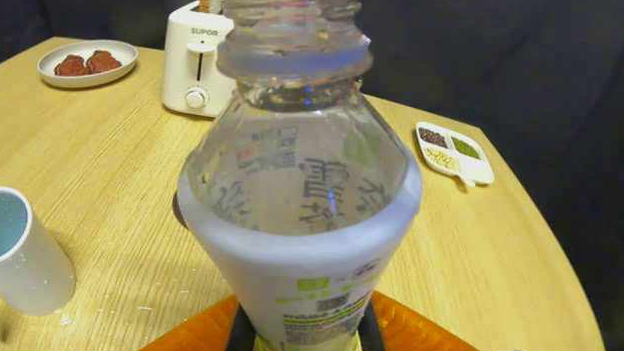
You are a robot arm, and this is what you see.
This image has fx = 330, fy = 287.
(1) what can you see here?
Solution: there's a clear plastic bottle, a white toaster, a cup, a plate of dark reddish pieces and a small divided dish on a wooden table, plus orange gripper fingers.
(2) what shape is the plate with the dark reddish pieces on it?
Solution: round with a raised rim
(3) For this image, determine the depth of the bottle located at (x=300, y=189).
Solution: 67 millimeters.
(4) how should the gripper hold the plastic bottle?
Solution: grip it gently around the body so the thin plastic doesn't get crushed.
